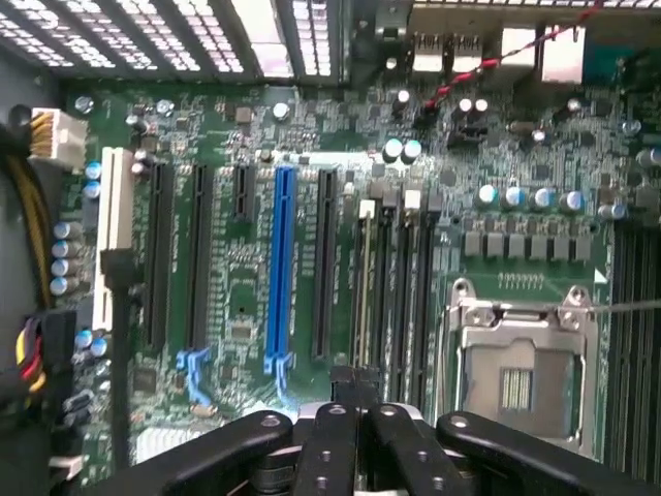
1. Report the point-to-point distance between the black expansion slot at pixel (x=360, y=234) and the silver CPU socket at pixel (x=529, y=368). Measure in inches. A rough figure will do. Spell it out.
Four inches.
